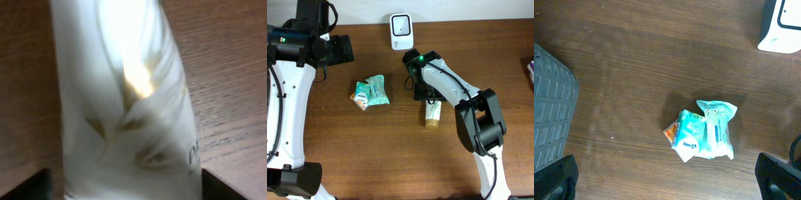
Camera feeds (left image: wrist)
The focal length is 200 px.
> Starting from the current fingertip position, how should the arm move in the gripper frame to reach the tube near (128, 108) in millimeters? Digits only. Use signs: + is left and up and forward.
-4, 37, 3
